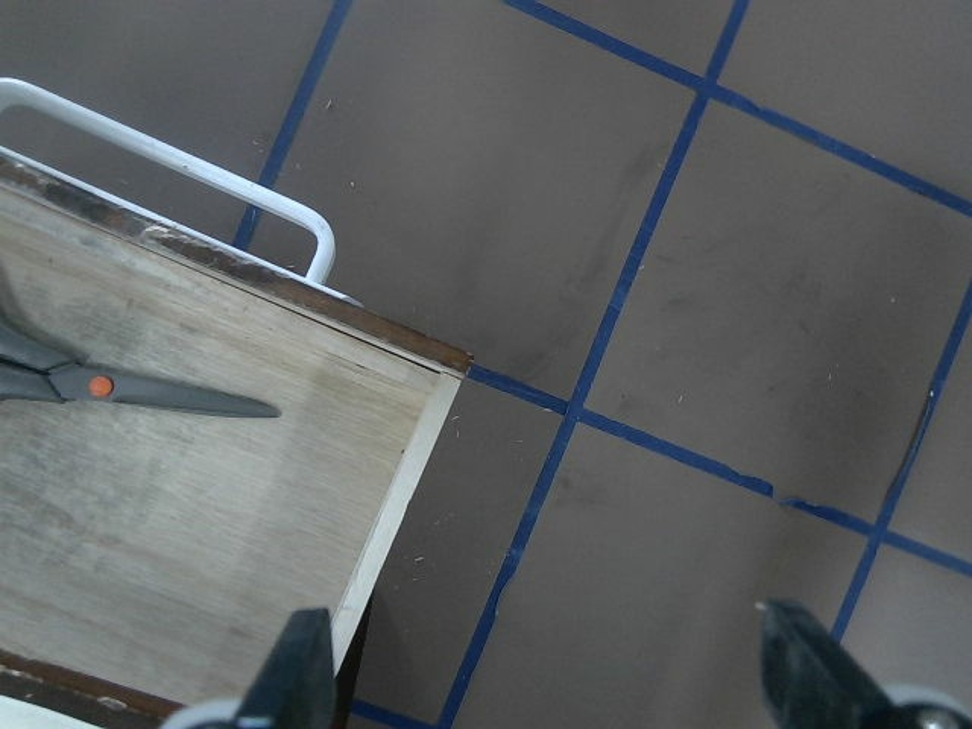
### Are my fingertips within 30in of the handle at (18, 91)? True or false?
true

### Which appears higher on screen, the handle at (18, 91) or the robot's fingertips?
the handle at (18, 91)

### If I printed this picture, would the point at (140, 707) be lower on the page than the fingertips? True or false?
true

